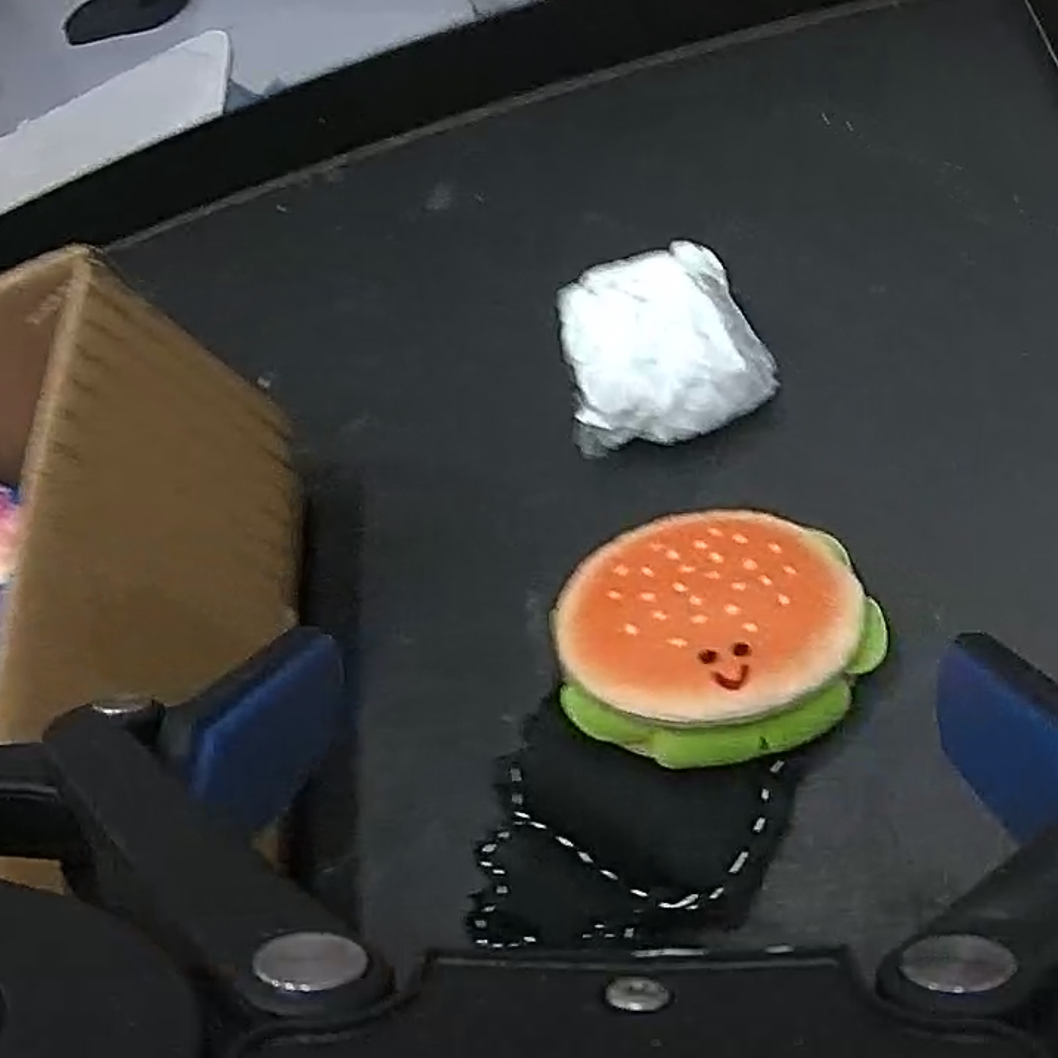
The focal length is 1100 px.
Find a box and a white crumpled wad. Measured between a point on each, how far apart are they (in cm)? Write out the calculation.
Box: pixel (136, 443), depth ≈ 20.7 cm
White crumpled wad: pixel (663, 369), depth ≈ 24.5 cm
Difference in the image plane ≈ 10.8 cm
Depth difference = 24.5 − 20.7 = 3.8 cm
Straight-line distance = √(difference in the image plane² + depth difference²) = √(10.8² + 3.8²) = 11.4 cm
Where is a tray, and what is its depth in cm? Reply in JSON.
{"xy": [903, 148], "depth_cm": 28.7}
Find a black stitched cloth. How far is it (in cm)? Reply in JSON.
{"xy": [638, 834], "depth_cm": 20.0}
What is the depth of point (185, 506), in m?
0.217
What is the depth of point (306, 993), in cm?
5.3
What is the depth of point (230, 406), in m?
0.242
